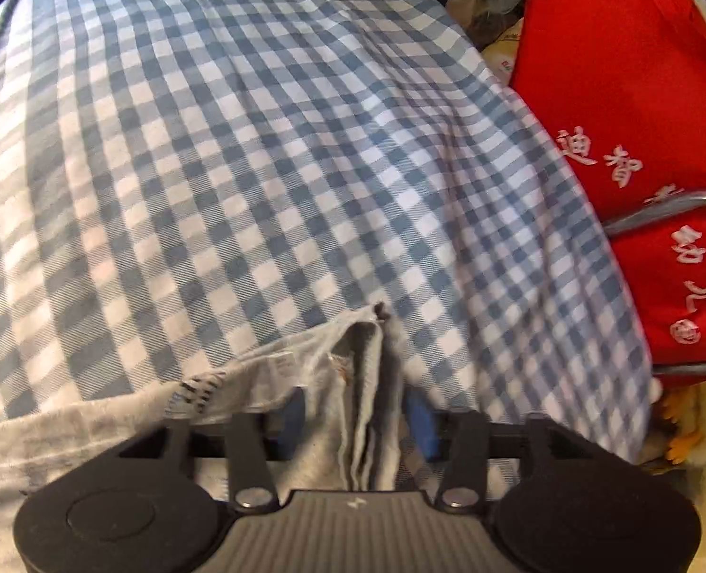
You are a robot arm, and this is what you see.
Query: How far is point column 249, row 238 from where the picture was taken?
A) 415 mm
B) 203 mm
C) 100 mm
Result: B)
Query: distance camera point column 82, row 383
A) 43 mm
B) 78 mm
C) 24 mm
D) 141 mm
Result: D)
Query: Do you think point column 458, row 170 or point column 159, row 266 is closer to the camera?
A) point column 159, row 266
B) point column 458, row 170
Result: A)
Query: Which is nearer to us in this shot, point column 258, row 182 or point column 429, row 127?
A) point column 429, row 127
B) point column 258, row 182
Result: B)
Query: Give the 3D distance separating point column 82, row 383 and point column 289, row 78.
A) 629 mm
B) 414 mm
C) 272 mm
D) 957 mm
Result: C)
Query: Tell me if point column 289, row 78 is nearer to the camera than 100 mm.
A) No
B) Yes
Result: A)
